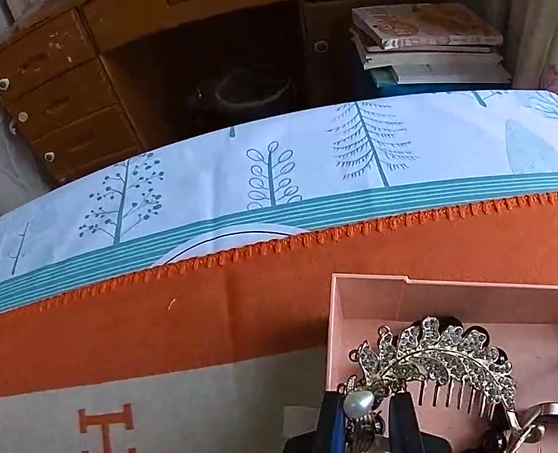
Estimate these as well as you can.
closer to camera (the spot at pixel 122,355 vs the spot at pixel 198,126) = The spot at pixel 122,355.
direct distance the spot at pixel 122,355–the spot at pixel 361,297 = 158 mm.
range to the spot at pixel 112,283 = 268 mm.
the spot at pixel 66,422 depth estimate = 213 mm.
